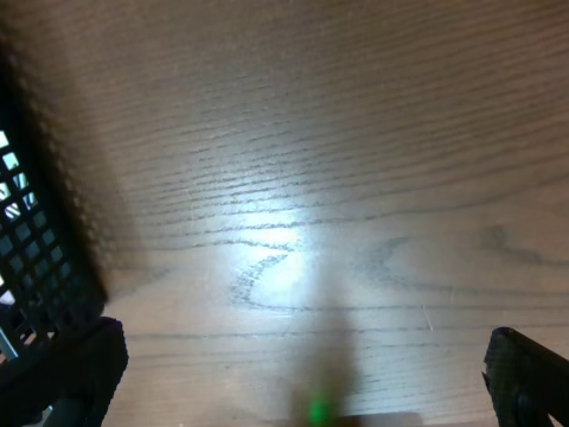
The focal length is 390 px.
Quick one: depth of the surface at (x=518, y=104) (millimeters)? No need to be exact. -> That's 194 mm.
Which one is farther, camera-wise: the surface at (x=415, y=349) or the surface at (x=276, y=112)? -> The farther one is the surface at (x=415, y=349).
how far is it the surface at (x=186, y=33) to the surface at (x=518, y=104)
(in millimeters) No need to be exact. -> About 177 mm, straight-line.
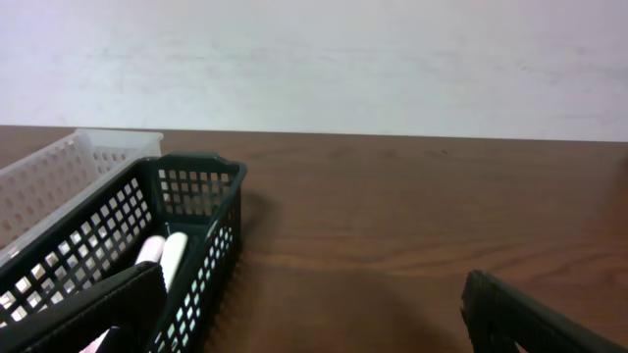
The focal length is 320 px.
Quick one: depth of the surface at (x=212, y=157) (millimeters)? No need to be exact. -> That's 341 mm.
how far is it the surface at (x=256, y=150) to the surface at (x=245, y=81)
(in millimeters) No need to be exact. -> About 126 mm, straight-line.
